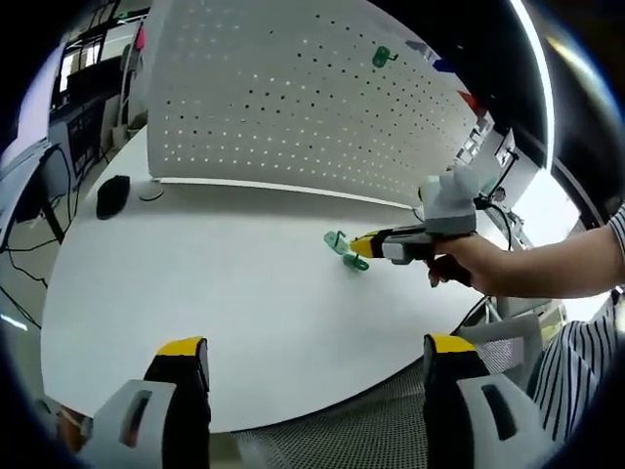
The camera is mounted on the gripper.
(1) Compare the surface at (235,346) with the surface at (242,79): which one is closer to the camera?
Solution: The closer one is the surface at (235,346).
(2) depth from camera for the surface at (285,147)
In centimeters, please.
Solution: Depth: 33.9 cm.
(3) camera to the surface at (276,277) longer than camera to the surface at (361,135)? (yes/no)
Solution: no
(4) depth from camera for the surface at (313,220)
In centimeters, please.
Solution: The camera is 37.7 cm from the surface at (313,220).
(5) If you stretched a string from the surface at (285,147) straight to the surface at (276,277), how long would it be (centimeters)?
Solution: 22.7 cm or so.
